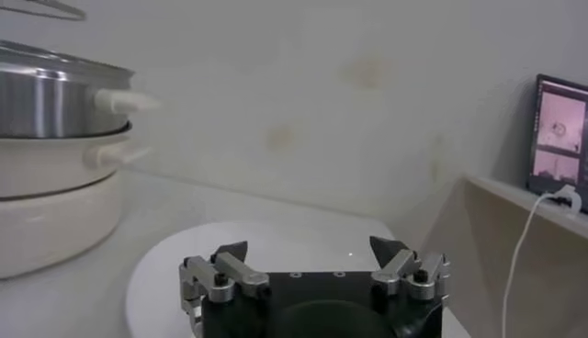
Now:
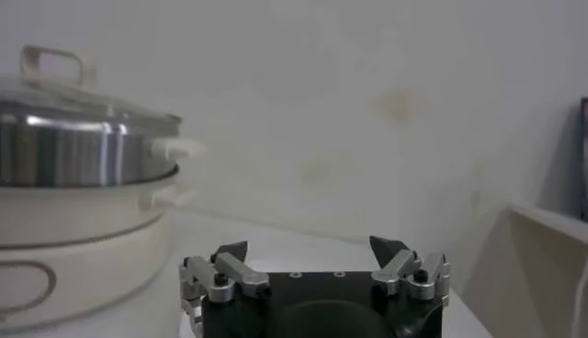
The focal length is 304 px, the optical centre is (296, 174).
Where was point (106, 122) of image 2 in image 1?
[40, 67]
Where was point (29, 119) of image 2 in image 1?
out of view
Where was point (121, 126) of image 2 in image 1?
[60, 72]
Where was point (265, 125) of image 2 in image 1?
[231, 87]
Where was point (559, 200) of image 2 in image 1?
[509, 172]
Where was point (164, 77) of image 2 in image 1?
[120, 29]
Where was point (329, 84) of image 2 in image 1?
[297, 47]
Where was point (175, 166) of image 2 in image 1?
[126, 123]
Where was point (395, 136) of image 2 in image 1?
[362, 104]
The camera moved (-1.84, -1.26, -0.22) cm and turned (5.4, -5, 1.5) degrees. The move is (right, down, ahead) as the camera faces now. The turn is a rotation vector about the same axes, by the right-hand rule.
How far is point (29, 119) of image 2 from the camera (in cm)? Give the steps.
Same point in image 1: out of view, so can't triangulate
Depth ≈ 25.1 cm
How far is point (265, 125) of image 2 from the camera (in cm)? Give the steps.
Same point in image 1: (231, 87)
Lens distortion: small
With the camera's turn undone = (231, 87) rotated by (-5.4, 5, -1.5) degrees = (258, 120)
Disparity in x = 258 − 265 = -7 px, too small to triangulate
Depth ≈ 67.2 cm
